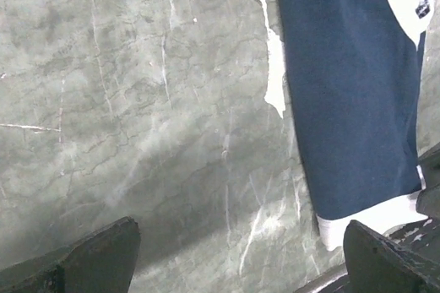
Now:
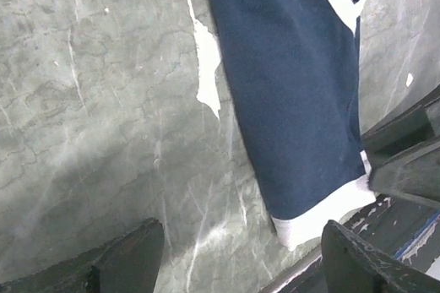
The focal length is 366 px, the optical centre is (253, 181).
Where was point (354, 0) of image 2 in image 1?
[420, 15]
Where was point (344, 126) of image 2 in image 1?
[400, 138]
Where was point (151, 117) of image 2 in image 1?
[223, 114]
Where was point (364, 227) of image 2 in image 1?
[418, 237]
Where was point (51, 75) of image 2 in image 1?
[146, 73]
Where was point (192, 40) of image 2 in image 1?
[265, 47]
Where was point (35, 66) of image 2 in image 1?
[134, 65]
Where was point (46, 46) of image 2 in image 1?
[144, 49]
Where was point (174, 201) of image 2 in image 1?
[236, 190]
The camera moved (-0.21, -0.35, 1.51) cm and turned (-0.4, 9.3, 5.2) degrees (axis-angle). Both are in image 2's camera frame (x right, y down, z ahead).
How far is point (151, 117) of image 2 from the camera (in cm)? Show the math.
Match in image 1: (223, 114)
Lens distortion: small
Without the rotation = (223, 114) rotated by (0.4, -9.3, -5.2) degrees = (156, 115)
Disparity in x = 156 - 151 = 5 px, too small to triangulate
Estimated depth ~ 14.1 cm
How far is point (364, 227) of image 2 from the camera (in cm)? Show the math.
Match in image 1: (418, 237)
Lens distortion: small
Without the rotation = (418, 237) rotated by (0.4, -9.3, -5.2) degrees = (355, 220)
Disparity in x = 355 - 364 = -9 px, too small to triangulate
Estimated depth ~ 26.6 cm
